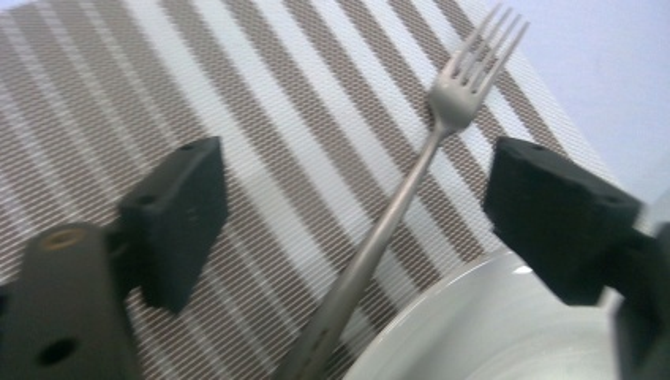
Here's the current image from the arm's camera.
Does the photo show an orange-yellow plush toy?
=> No.
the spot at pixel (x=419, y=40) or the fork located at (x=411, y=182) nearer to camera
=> fork located at (x=411, y=182)
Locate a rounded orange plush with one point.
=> No rounded orange plush in this image.
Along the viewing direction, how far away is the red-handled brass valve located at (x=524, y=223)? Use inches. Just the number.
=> Red-handled brass valve not found.
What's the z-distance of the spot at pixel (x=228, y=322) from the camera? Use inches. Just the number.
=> 4.3
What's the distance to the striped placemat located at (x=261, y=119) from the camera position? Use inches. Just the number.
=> 5.1
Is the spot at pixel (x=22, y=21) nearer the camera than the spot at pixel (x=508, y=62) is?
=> Yes.
